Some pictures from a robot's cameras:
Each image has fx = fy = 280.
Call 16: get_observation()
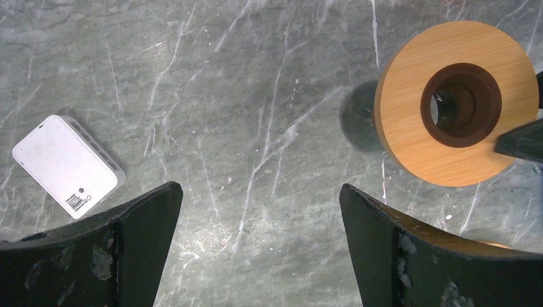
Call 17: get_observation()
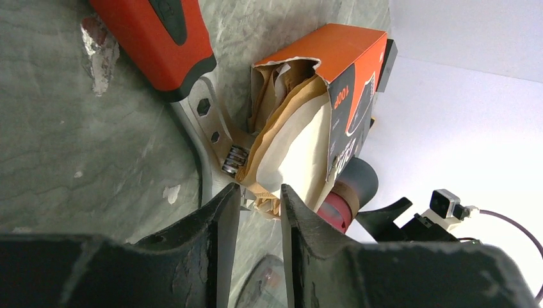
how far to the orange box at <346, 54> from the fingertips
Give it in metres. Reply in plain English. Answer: approx 0.103 m
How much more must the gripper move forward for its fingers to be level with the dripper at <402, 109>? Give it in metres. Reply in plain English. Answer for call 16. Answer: Roughly 0.071 m ahead of the tips.
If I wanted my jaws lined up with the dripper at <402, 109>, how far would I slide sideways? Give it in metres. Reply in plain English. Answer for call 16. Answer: 0.100 m right to line up with the dripper at <402, 109>.
